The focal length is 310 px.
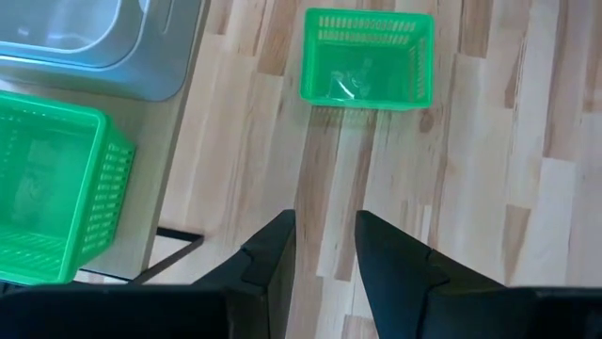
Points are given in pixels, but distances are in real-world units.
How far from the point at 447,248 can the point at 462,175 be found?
0.315ft

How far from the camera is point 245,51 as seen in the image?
1.373ft

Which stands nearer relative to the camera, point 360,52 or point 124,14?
point 124,14

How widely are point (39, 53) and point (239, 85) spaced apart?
26.1 centimetres

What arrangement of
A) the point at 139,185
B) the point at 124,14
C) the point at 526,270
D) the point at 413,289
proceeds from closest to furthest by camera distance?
the point at 413,289 → the point at 124,14 → the point at 139,185 → the point at 526,270

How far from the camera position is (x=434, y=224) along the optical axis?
391 millimetres

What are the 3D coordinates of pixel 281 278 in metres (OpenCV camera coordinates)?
(-0.005, 0.025, 0.072)

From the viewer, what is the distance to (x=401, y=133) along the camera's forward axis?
0.404 metres

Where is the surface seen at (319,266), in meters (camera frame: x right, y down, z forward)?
(0.021, 0.119, 0.389)

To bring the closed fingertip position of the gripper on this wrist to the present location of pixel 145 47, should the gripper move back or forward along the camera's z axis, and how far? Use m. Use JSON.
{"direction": "forward", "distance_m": 0.073}

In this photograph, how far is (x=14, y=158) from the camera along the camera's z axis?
0.251 metres

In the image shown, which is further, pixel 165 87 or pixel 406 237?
pixel 165 87

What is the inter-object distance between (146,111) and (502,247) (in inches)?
17.16

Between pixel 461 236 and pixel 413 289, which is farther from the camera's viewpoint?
pixel 461 236

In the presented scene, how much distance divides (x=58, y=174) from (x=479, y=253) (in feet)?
1.513

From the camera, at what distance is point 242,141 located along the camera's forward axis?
1.333 ft

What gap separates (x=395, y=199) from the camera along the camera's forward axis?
0.395 m

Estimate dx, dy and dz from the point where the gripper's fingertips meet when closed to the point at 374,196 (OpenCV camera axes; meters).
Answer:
(0.083, 0.012, 0.287)

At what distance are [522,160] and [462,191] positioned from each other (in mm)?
91

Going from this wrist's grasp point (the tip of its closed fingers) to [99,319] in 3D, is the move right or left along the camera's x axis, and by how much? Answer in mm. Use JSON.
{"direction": "left", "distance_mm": 33}

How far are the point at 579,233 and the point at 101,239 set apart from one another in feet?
1.742

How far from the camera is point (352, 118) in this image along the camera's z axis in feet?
1.335

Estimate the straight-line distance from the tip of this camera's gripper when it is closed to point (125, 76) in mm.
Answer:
167

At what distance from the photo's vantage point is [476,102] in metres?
0.406

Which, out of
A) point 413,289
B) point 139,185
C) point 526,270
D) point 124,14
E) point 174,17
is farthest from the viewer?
point 526,270

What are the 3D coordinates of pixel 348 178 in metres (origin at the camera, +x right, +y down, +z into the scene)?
(0.059, 0.008, 0.399)

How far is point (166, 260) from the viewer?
0.290 meters
